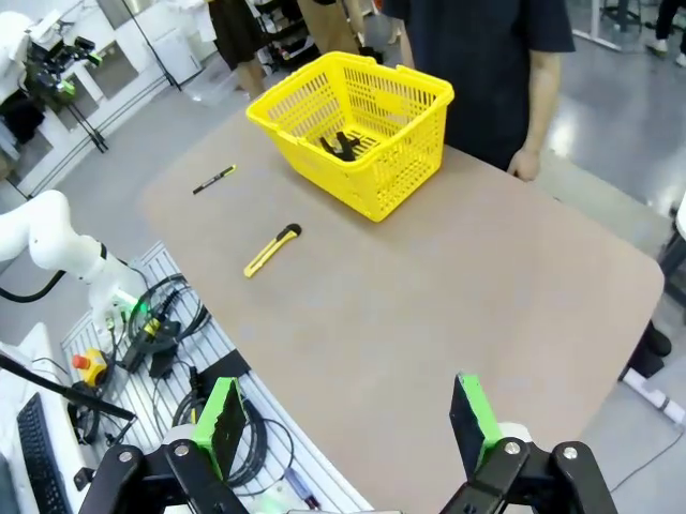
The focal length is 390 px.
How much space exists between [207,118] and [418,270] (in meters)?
2.953

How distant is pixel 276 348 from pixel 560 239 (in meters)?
0.525

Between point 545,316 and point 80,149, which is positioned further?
point 80,149

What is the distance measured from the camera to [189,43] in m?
3.496

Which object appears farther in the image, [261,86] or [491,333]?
[261,86]

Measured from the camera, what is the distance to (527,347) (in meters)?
0.527

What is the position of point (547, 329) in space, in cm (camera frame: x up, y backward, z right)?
(-9.2, -53.2, 30.9)

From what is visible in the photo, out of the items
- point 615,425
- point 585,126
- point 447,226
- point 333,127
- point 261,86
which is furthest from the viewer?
point 261,86

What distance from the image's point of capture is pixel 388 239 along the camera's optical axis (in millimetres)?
702

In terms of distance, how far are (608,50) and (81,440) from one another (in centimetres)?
385.9

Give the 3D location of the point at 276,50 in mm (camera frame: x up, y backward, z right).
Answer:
(1834, -2901, -569)

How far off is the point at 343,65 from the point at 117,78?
12.459ft

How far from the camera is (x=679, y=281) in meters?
1.245

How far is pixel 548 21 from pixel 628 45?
113.90 inches

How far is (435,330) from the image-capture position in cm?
58.5

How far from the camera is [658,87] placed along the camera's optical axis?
192.0 cm

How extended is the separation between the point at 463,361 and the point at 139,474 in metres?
0.523

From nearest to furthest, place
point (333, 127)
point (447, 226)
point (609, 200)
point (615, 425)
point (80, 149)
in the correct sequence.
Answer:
point (447, 226) → point (333, 127) → point (615, 425) → point (609, 200) → point (80, 149)

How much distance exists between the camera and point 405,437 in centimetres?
51.2

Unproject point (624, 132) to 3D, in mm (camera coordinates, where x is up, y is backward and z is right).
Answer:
(819, -1809, 1688)

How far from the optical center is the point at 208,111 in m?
3.053

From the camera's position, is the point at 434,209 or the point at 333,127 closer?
the point at 434,209

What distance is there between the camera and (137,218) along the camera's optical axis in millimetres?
2530
